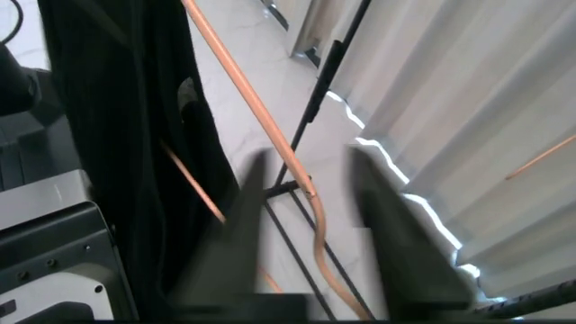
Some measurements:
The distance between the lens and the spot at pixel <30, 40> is 4.8ft.
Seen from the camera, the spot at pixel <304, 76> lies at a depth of 6.5ft.
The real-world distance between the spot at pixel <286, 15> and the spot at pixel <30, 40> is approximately 5.3ft.
